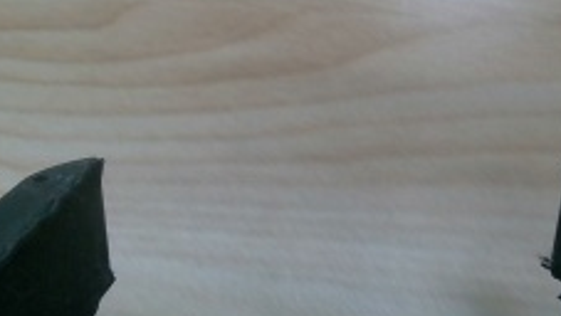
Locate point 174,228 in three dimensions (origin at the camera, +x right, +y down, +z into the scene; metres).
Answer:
(-0.027, 0.018, 0.136)

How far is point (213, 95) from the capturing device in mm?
156

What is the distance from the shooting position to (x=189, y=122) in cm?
15.2

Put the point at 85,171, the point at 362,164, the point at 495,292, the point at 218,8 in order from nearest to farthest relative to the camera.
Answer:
the point at 85,171
the point at 495,292
the point at 362,164
the point at 218,8

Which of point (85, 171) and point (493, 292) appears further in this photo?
point (493, 292)

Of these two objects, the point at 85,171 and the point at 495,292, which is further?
the point at 495,292

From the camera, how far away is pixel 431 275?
12.2 centimetres

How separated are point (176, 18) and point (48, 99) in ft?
0.155

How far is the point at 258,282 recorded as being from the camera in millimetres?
127

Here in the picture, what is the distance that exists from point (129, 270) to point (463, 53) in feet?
0.355

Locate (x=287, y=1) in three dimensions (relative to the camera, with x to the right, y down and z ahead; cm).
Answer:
(0.2, -5.0, 17.2)

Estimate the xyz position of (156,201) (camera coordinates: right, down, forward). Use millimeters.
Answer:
(-32, 11, 141)

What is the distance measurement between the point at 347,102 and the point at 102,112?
7.1 centimetres

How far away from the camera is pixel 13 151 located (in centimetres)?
15.5

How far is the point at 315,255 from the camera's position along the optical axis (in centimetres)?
12.8

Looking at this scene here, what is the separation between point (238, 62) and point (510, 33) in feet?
0.263

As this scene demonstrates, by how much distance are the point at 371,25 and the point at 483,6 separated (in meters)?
0.034

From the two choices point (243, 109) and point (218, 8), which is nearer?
point (243, 109)

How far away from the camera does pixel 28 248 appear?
0.228ft

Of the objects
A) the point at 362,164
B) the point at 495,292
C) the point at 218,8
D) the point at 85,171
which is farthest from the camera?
the point at 218,8

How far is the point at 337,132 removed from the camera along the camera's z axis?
0.145m

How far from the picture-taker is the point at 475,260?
12.3cm

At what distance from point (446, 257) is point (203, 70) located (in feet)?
0.286
